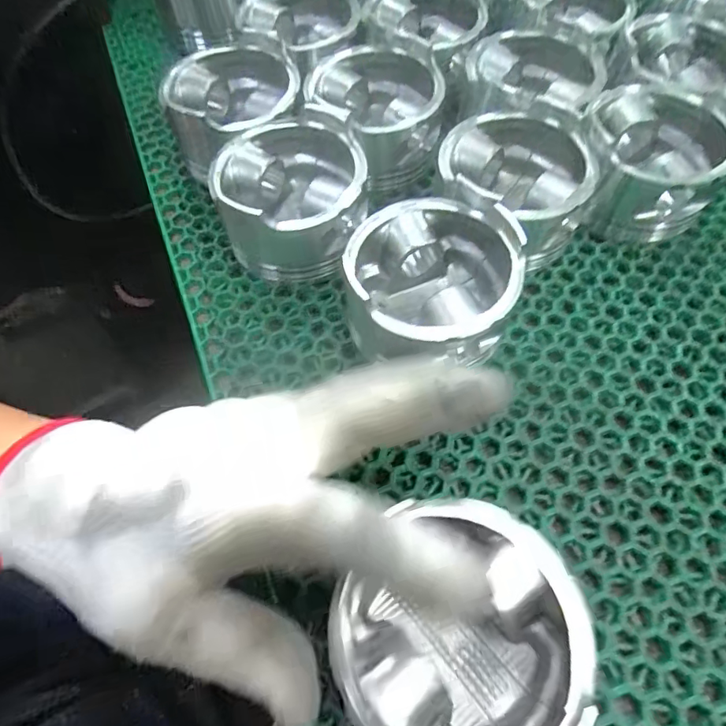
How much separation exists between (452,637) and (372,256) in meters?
0.170

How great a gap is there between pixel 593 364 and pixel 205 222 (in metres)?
0.228

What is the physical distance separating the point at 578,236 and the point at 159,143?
0.893ft

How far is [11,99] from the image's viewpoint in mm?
455

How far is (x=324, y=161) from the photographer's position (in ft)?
0.960

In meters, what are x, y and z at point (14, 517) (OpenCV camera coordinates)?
(-0.115, 0.051, 0.170)

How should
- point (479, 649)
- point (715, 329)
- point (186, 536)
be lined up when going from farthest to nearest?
point (715, 329), point (479, 649), point (186, 536)

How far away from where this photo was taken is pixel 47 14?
412mm

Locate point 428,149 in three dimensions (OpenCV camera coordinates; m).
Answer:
(0.039, -0.128, 0.305)

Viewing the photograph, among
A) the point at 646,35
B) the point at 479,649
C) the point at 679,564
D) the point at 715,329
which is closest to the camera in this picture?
the point at 479,649

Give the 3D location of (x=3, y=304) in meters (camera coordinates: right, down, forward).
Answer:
(-0.481, -0.078, 0.688)

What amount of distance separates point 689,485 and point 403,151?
0.729 ft

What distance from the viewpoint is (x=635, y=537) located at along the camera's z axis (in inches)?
8.38

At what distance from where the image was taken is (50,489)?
16.9cm

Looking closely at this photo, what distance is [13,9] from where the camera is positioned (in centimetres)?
41.9

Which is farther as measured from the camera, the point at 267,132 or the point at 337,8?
the point at 337,8

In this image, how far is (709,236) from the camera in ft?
0.940

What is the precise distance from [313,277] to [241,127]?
90 mm

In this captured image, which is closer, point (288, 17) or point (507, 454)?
point (507, 454)

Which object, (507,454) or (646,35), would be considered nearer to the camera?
(507,454)

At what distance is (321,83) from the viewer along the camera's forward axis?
0.297 m

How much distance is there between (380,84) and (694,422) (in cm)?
26.3

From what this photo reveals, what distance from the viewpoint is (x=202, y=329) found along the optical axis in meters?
0.269
